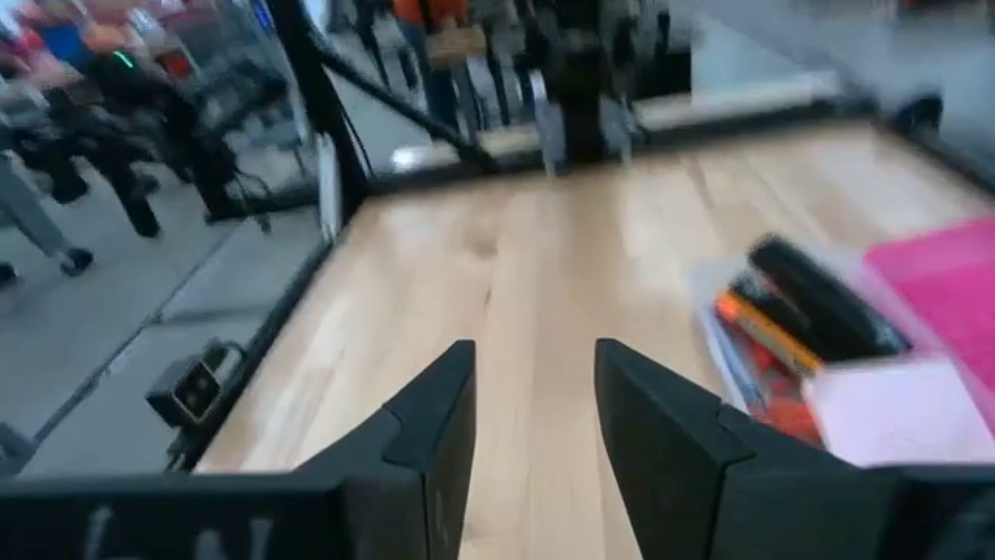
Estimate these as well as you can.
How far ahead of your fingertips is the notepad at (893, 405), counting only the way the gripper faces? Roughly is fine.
6 inches
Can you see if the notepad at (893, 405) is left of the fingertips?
Nope
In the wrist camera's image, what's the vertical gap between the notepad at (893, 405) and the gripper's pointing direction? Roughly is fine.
Down 5 inches
